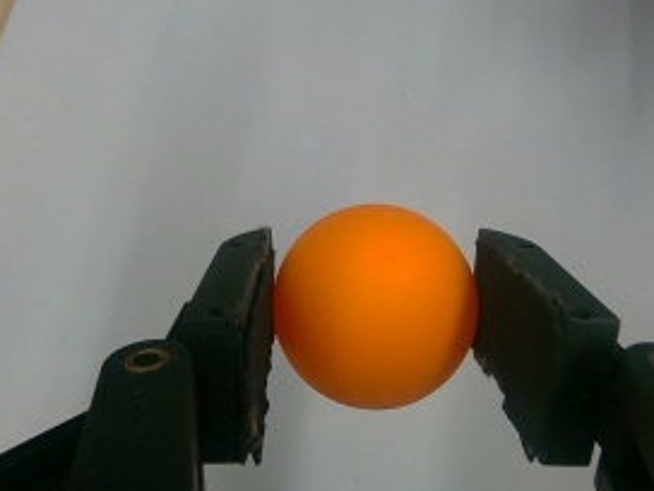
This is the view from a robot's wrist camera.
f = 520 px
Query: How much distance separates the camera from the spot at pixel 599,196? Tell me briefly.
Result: I'd estimate 24.8 centimetres.
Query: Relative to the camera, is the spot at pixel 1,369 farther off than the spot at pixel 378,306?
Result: Yes.
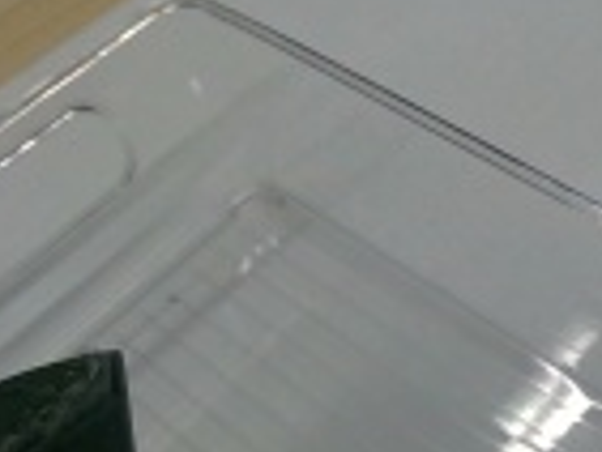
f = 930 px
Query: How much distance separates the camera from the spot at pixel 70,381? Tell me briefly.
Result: I'd estimate 8.3 centimetres.
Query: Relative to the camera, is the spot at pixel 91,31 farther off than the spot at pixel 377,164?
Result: Yes.
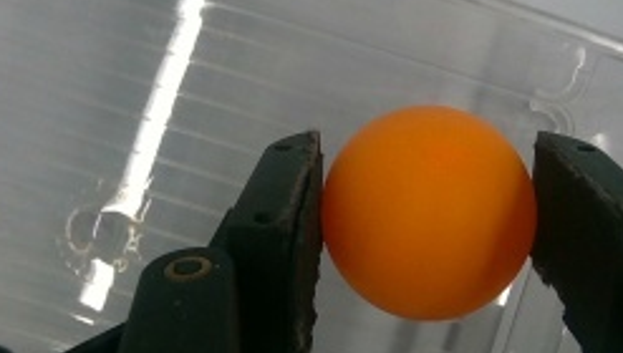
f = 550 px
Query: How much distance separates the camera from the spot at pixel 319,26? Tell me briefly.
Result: I'd estimate 16.5 centimetres.
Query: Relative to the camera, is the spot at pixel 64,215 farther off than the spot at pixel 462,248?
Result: Yes.
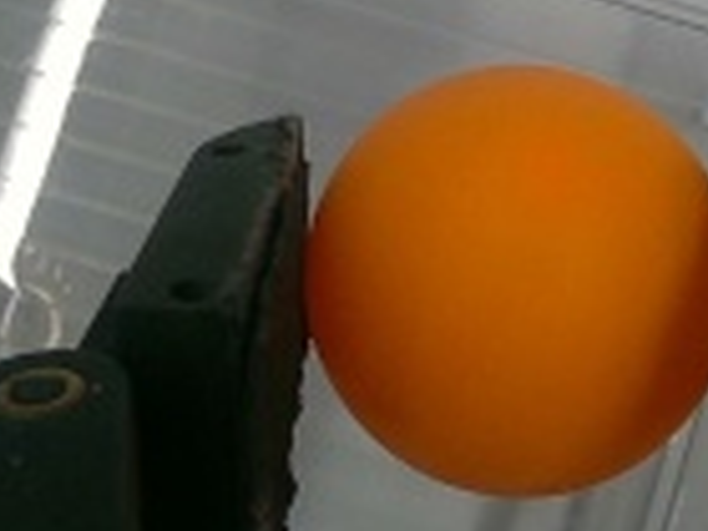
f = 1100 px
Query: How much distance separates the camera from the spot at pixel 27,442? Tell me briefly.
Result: I'd estimate 6.6 centimetres.
